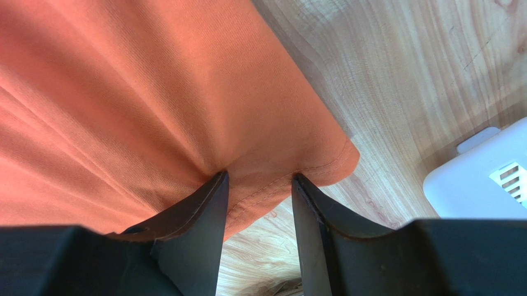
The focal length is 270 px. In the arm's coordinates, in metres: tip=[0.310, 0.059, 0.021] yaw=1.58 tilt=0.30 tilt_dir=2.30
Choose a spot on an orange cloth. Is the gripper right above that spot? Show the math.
Orange cloth: pixel (158, 95)
Going straight down, the gripper lands at: (256, 171)
Offset right in the picture ≈ -0.042 m
Offset up in the picture ≈ 0.053 m
Picture right, in the arm's axes = (cos(yaw), sin(yaw)) = (cos(1.58), sin(1.58)) = (-0.009, 1.000)
Picture up, in the arm's axes = (-sin(yaw), cos(yaw)) = (-1.000, -0.009)
Move = offset right × picture right + offset up × picture up = -0.042 × (-0.009, 1.000) + 0.053 × (-1.000, -0.009) = (-0.053, -0.042) m
New position = tip + move = (0.310, 0.059) + (-0.053, -0.042) = (0.257, 0.017) m
Length of the move = √((-0.053)² + (-0.042)²) = 0.068 m
Lined up (within 0.02 m)? 0.068 ≥ 0.02, so no
